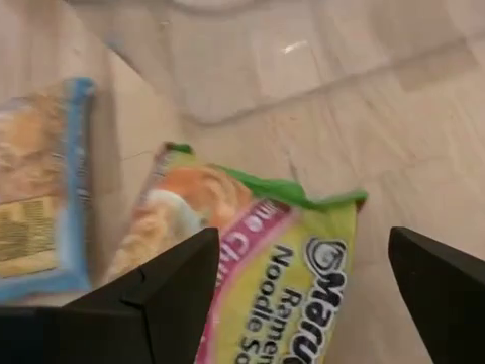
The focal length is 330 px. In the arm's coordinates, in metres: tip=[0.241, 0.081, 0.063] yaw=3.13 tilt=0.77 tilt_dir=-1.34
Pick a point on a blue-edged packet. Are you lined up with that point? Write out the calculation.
Blue-edged packet: pixel (16, 203)
Going straight down, the gripper lands at: (317, 259)
Offset right in the image ≈ -0.164 m
Offset up in the image ≈ 0.034 m
Image right, in the arm's axes = (cos(yaw), sin(yaw)) = (cos(3.13), sin(3.13)) = (-1.000, 0.012)
Image up, in the arm's axes = (-sin(yaw), cos(yaw)) = (-0.012, -1.000)
Move = offset right × image right + offset up × image up = -0.164 × (-1.000, 0.012) + 0.034 × (-0.012, -1.000) = (0.164, -0.036) m
Goal = tip + move = (0.241, 0.081) + (0.164, -0.036) = (0.405, 0.045) m
Distance to move = √(0.164² + (-0.036)²) = 0.168 m
Lined up (within 0.02 m)? 0.168 ≥ 0.02, so no
